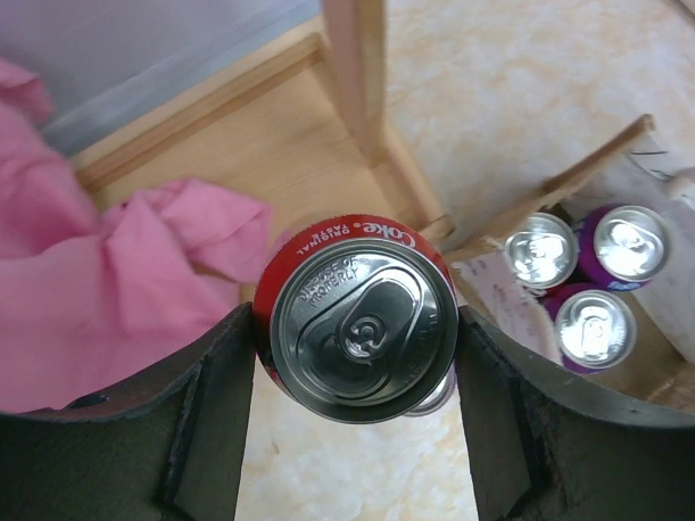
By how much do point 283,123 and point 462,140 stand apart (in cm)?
17.9

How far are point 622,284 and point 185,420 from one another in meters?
0.32

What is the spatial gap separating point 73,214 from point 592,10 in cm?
52.8

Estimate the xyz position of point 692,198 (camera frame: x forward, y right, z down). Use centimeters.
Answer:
(28.4, 22.6, -4.1)

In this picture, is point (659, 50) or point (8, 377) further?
point (659, 50)

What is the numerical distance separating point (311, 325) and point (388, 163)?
309mm

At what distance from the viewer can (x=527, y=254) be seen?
1.014 feet

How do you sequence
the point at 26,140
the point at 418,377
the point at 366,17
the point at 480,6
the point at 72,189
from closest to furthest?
the point at 418,377 < the point at 366,17 < the point at 26,140 < the point at 72,189 < the point at 480,6

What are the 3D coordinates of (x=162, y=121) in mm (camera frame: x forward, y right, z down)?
(410, -171, -128)

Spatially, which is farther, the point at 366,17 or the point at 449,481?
the point at 449,481

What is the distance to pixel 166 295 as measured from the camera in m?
0.38

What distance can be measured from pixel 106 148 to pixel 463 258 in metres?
0.34

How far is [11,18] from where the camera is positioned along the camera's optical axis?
0.34 metres

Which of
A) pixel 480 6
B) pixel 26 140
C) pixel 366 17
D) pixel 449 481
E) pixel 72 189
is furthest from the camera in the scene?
pixel 480 6

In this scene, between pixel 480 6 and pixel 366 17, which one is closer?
pixel 366 17

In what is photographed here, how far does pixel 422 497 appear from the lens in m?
0.41

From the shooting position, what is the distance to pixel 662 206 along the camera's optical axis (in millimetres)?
307

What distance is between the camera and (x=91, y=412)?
0.07 metres

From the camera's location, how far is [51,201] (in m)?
0.36

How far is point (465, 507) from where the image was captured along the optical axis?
0.40 meters

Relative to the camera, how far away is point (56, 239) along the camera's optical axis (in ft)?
1.22

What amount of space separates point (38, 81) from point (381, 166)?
29.4 centimetres

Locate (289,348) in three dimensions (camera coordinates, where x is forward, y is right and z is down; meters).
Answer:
(0.122, -0.016, 0.024)
